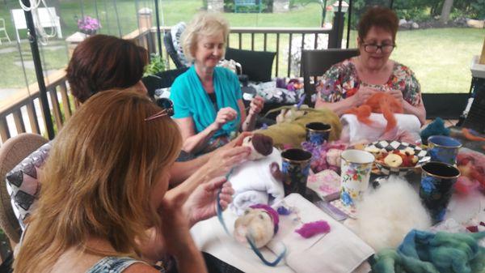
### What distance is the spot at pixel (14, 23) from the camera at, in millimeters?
2537 mm.

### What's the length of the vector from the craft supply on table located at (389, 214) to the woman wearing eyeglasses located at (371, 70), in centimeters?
121.1 cm.

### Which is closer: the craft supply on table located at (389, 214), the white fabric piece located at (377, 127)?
The craft supply on table.

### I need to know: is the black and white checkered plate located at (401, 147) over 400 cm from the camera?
No.

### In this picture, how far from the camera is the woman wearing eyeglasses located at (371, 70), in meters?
2.425 m.

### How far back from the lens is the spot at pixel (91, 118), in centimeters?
114.5 cm.

